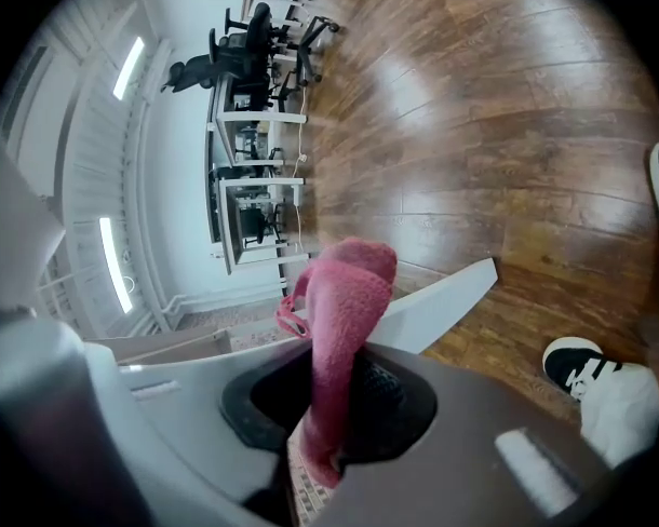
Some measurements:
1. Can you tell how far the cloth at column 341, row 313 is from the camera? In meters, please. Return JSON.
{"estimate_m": 0.08}
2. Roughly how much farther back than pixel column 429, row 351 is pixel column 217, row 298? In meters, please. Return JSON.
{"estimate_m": 2.47}
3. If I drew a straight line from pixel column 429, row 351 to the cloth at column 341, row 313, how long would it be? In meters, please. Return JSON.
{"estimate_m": 0.59}
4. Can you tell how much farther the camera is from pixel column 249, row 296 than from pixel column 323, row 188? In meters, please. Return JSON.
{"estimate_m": 2.28}
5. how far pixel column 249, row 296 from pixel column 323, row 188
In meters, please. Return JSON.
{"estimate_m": 3.11}
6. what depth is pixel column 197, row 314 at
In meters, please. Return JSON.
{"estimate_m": 2.88}
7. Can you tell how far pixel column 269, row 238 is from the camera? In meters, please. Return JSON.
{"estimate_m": 3.31}
